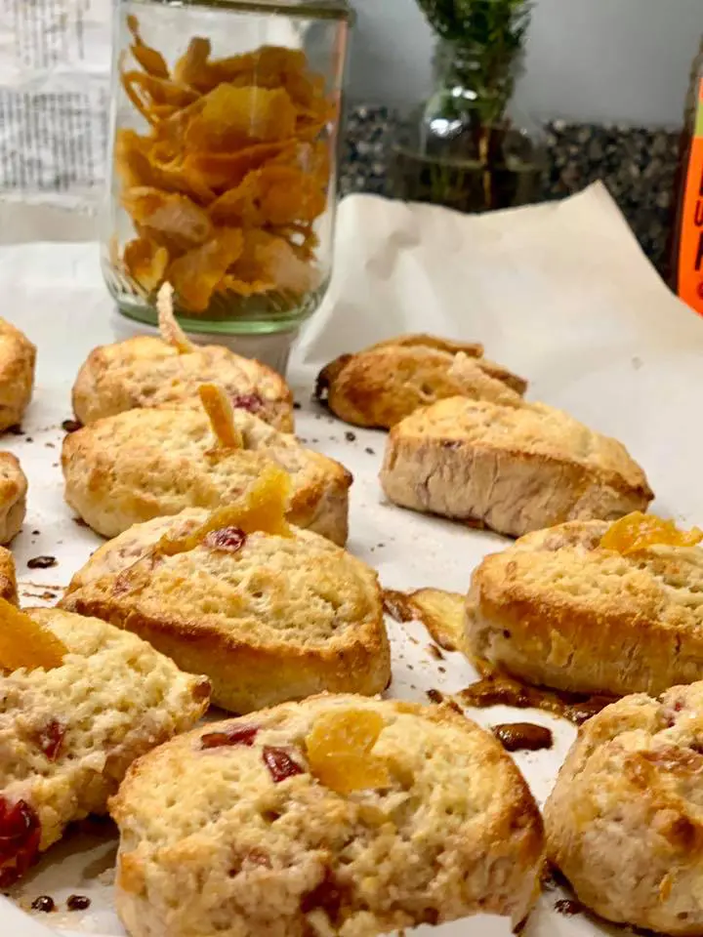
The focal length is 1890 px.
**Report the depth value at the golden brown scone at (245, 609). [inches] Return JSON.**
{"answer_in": 20.1}

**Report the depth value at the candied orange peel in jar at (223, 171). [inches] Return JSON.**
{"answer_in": 26.2}

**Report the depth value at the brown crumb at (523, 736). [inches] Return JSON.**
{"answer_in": 19.8}

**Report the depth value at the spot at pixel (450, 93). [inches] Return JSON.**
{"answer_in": 30.4}

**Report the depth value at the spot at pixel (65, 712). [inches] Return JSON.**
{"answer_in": 18.3}

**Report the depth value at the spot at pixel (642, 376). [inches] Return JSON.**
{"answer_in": 28.0}

